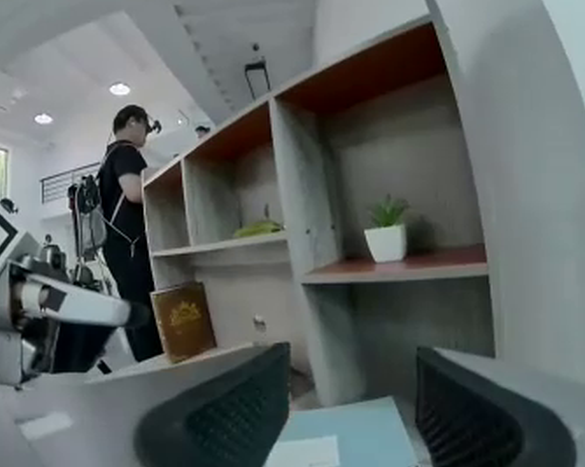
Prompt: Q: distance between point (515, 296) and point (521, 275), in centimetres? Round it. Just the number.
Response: 3

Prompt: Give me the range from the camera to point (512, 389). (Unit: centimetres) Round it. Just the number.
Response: 6

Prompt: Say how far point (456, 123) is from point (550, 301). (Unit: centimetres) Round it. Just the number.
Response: 28

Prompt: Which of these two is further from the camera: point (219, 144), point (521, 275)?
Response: point (219, 144)

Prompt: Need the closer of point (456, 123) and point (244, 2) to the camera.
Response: point (456, 123)

